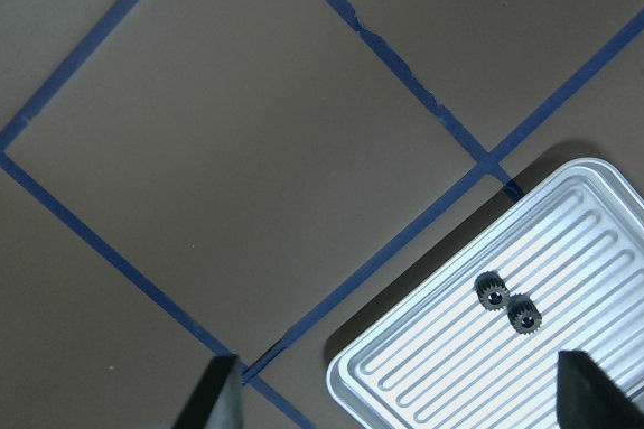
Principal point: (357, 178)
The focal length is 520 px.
- Can you work out the 3D position of the small black gear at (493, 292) relative to the camera? Please use x right, y down, z forward and give the numbers in centimetres.
= [9.5, 8.1, 36.6]
